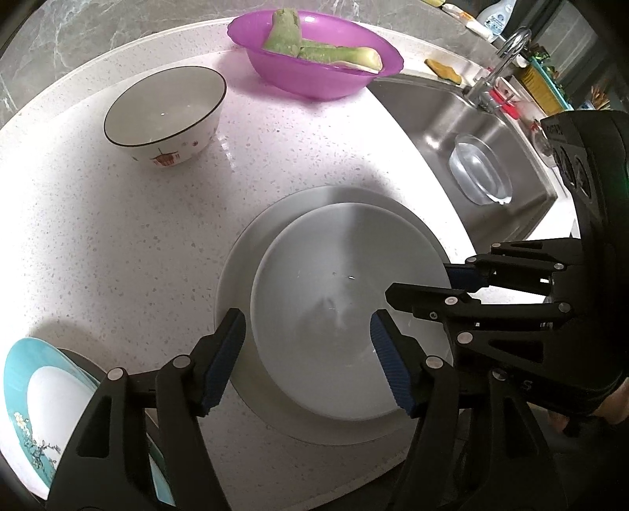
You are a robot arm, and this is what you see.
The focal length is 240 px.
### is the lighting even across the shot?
No, the left side of the counter is bright while the lower right is quite dark.

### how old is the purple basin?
can't tell from a photo

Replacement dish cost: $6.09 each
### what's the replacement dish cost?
It's $6.09 each.

### Looking at this photo, what's the depth of the plain white bowl at x=334, y=299? A rough figure will do.
About 18 centimetres.

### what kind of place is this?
a kitchen counter by a sink

### How far is the larger white plate at x=252, y=260 from where the picture was taken? A rough figure will do.
About 14 centimetres.

